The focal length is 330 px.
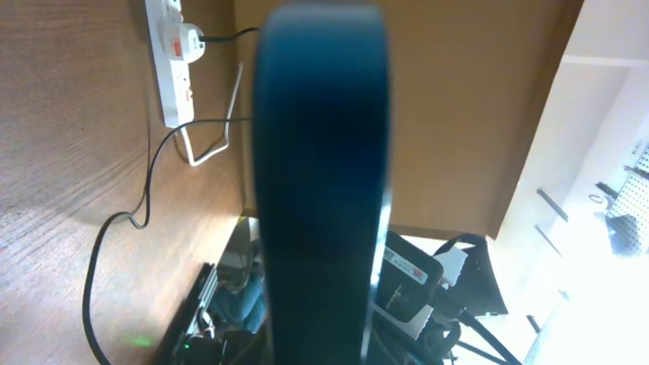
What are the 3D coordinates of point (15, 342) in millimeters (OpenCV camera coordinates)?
(-267, 137, 283)

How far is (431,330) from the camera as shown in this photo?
0.982ft

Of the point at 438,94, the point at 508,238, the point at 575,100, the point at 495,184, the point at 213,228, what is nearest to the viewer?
the point at 213,228

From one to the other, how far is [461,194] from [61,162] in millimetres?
902

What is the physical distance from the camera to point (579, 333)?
231.1 centimetres

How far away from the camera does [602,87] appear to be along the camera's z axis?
2.051 m

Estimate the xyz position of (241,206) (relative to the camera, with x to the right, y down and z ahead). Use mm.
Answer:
(-253, 70, 1003)

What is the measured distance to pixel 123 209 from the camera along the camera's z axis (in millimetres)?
418

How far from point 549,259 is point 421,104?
99.28 inches

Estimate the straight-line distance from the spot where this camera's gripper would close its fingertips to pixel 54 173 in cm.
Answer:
33.6

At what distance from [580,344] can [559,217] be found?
0.901 meters

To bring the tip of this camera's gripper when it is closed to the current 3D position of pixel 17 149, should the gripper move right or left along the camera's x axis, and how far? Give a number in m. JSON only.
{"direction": "left", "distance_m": 0.254}

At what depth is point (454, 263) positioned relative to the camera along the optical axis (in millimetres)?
205

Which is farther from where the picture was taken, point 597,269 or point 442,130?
point 597,269

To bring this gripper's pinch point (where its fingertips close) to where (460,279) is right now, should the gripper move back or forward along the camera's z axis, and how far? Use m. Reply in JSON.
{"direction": "forward", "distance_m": 0.165}

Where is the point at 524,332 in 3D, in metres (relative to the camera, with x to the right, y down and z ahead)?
(1.739, 1.296, 2.837)

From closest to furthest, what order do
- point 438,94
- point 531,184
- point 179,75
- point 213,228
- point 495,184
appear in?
point 179,75 → point 213,228 → point 438,94 → point 495,184 → point 531,184

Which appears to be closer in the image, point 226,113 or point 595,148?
point 226,113

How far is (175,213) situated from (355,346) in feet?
1.851

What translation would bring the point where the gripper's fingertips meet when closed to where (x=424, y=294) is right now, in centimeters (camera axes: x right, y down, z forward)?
(5.8, 3.0, 9.3)

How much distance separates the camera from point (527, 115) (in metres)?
0.819

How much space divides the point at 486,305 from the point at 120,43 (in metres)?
0.470

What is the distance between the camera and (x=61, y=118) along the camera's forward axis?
0.312 metres

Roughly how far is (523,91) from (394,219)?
1.565ft

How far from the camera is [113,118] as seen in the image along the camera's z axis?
386mm

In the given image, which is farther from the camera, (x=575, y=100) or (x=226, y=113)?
(x=575, y=100)

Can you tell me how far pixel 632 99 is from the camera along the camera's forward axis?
6.562 feet
